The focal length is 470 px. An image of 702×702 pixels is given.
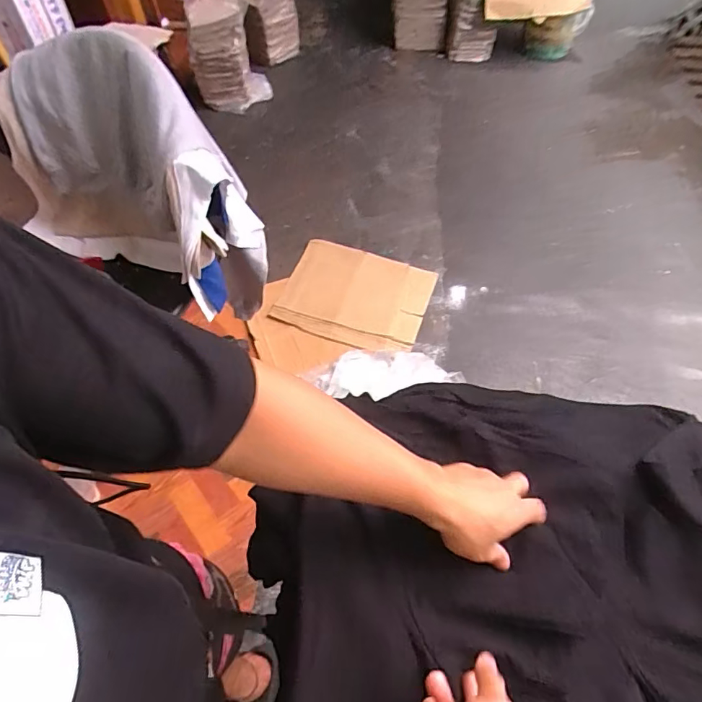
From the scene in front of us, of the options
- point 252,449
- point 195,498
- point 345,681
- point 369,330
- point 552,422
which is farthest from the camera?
point 369,330

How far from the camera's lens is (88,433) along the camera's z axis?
0.889 ft

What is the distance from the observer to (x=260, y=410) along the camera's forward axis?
327mm

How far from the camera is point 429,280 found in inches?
68.91

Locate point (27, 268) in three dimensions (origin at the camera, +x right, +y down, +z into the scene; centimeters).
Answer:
(-16.0, -4.1, 22.9)

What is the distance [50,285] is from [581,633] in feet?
1.70

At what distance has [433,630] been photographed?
1.446ft

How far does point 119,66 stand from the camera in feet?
2.90

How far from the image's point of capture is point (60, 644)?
231 millimetres

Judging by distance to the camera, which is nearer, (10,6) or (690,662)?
(690,662)

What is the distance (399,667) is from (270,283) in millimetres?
1443

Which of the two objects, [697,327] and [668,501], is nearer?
[668,501]

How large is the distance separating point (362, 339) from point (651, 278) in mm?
1105

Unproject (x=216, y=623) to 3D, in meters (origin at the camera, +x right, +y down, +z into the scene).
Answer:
(-0.147, 0.296, 0.513)

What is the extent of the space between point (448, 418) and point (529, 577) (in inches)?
7.04

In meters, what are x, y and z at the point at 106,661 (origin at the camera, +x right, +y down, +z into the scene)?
(-0.135, 0.171, 0.258)

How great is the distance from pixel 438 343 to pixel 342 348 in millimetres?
330

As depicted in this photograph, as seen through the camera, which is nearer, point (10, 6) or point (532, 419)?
point (532, 419)

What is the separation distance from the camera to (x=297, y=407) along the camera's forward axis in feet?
1.13

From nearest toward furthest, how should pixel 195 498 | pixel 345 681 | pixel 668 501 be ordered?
pixel 345 681, pixel 668 501, pixel 195 498

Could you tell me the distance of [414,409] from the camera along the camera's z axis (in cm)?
56.7

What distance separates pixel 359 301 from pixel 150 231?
2.651ft

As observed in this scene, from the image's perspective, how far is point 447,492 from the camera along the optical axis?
1.351 feet
